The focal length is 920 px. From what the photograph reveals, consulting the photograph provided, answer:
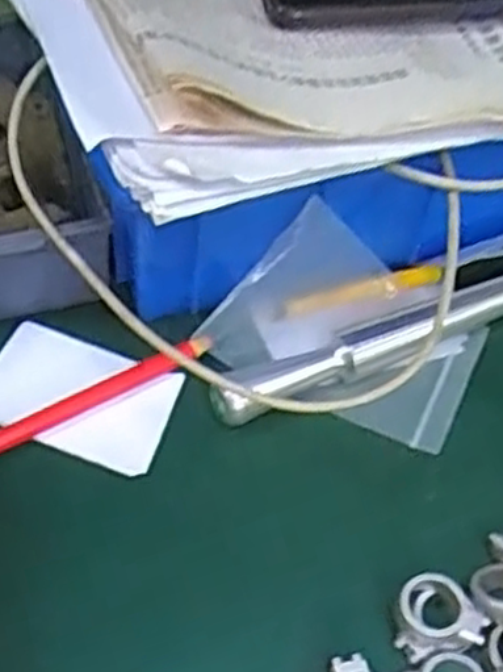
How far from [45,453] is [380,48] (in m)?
0.214

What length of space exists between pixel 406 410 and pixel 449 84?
0.435ft

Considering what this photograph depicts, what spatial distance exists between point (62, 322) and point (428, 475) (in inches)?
7.01

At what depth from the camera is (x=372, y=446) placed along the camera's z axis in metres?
0.396

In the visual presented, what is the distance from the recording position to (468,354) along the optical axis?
17.06 inches

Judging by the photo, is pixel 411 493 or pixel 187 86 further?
pixel 411 493

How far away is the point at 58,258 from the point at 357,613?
189mm

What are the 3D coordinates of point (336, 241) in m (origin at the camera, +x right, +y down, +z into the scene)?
(0.037, -0.040, 0.416)

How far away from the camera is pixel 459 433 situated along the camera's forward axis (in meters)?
0.407

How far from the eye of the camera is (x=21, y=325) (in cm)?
41.7

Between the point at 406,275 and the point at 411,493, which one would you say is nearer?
the point at 411,493

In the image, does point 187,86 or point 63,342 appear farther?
point 63,342

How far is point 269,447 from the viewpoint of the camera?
391 mm

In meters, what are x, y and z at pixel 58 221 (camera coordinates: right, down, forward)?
(-0.079, -0.046, 0.387)

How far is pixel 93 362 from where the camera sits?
0.409 m

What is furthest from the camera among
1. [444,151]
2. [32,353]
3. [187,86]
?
[32,353]

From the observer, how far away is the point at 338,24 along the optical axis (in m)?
0.401

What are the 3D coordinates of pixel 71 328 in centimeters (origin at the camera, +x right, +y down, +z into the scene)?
(-8.2, -0.3, 42.1)

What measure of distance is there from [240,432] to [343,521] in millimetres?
59

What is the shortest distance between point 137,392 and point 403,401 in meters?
0.119

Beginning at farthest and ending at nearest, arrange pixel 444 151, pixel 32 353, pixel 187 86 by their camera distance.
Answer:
1. pixel 32 353
2. pixel 444 151
3. pixel 187 86

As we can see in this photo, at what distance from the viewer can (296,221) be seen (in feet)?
1.304

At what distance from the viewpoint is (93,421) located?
388 millimetres
